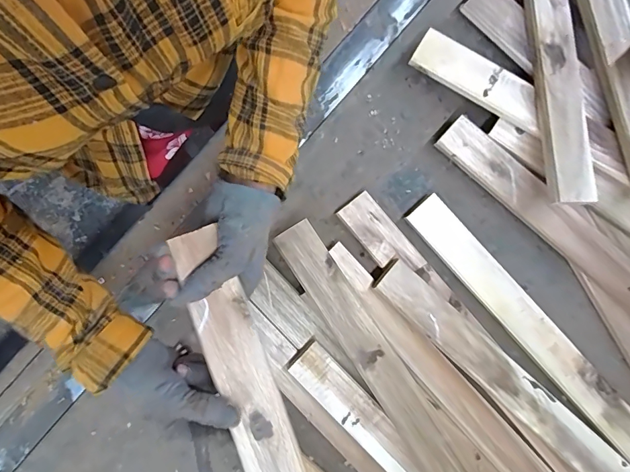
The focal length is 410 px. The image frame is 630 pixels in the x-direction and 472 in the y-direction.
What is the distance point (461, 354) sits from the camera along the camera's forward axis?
1.758 feet

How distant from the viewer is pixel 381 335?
508 mm

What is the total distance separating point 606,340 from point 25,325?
0.684 meters

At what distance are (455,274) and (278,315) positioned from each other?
0.241m

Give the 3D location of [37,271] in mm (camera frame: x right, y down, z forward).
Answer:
(-236, 30, 322)

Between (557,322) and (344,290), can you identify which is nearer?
(344,290)

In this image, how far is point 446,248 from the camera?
55.7 cm

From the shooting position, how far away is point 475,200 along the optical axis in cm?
57.7

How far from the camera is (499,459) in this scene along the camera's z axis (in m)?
0.540

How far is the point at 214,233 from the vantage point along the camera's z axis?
13.70 inches

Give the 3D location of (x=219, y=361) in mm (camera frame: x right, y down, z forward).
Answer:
(-84, 110, 350)

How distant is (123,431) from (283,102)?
451 mm

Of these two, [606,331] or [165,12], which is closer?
[165,12]

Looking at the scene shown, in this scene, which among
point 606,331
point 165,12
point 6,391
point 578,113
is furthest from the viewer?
point 606,331

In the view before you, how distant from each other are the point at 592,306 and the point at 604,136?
0.221 metres

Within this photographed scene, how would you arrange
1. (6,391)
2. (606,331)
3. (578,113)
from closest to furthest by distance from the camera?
(6,391)
(578,113)
(606,331)

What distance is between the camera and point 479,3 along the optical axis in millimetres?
555

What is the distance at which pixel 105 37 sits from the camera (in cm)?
18.2

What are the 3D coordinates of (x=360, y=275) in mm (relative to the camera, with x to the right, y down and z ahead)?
(55, 51, 534)

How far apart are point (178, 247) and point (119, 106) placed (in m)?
0.151

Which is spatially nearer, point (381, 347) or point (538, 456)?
point (381, 347)

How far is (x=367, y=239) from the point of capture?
542 millimetres

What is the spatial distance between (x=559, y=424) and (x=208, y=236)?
50.2 centimetres
